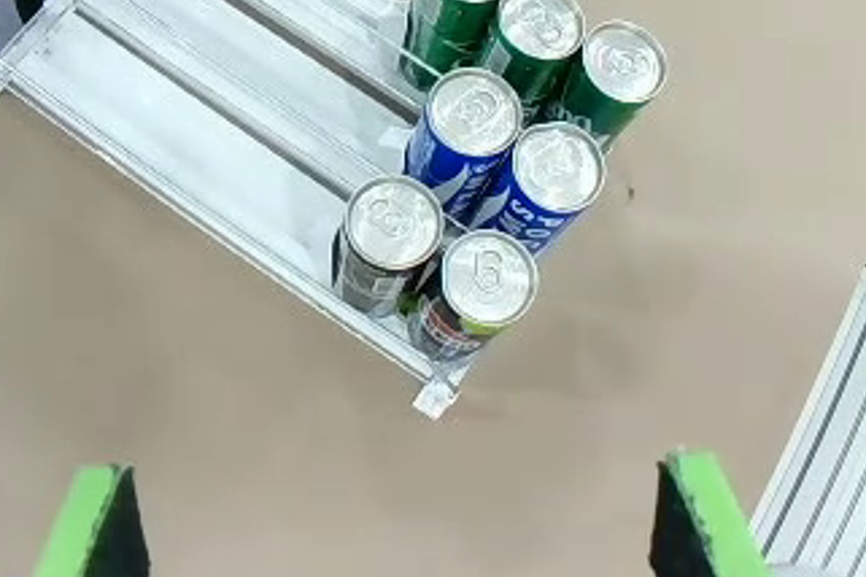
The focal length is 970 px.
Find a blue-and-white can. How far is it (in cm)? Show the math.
Location: (549, 179)
Edges: (506, 166), (587, 210)
Size in pixels = sqrt((587 - 506)**2 + (210 - 166)**2) = 92 px
True size ~ 4.9 cm
Distance from the camera = focal length * true size / size in pixels = 970 * 4.9 / 92 = 51.7 cm
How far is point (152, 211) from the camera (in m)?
0.612
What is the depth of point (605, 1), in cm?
72.1
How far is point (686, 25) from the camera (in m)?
0.726
